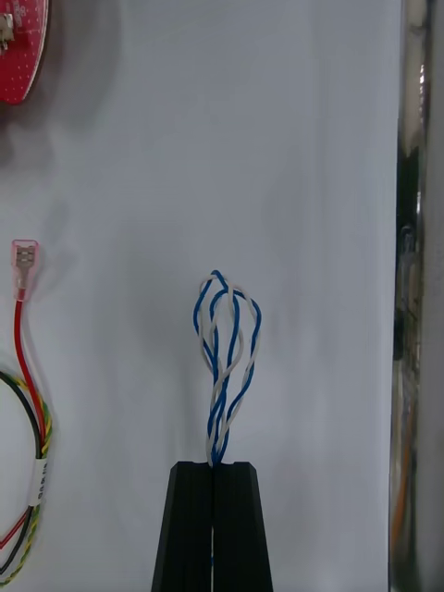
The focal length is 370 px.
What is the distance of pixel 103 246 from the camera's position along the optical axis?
12.1cm

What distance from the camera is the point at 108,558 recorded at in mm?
153

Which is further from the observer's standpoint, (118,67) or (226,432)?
(226,432)

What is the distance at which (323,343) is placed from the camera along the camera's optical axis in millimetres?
127

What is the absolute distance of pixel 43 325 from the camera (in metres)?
0.129

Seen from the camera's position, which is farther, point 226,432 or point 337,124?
point 226,432

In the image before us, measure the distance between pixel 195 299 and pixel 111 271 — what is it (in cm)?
3.0

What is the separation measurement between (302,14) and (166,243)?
7.7cm

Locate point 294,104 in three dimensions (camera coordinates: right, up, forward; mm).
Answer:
(24, 57, 108)

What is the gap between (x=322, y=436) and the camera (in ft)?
0.445

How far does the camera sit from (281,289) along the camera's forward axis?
0.122 m

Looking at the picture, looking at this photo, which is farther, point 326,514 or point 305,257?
point 326,514

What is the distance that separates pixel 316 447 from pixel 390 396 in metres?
0.033

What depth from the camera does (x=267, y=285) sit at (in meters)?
0.122

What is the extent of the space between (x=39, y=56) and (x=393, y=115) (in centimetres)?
10.1

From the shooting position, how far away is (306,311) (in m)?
0.124

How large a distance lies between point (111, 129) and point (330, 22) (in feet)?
0.231

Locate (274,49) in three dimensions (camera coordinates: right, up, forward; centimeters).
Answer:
(1.7, 7.1, 10.4)

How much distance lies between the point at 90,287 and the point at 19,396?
50mm

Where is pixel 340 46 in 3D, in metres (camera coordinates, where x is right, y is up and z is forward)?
(0.036, 0.072, 0.104)

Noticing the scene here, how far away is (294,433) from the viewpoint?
5.34 inches
